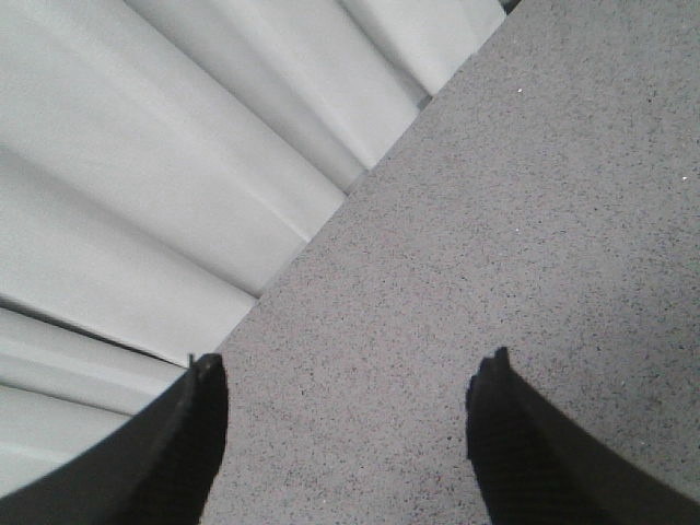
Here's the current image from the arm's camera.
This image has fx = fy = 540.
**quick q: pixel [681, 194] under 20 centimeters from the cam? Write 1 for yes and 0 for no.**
0

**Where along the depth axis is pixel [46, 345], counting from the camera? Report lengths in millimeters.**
470

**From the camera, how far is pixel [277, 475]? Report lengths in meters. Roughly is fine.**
0.49

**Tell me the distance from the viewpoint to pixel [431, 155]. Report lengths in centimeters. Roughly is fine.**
58

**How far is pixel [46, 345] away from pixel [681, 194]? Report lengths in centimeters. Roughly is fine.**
54

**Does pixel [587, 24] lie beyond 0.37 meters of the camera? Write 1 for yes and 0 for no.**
1

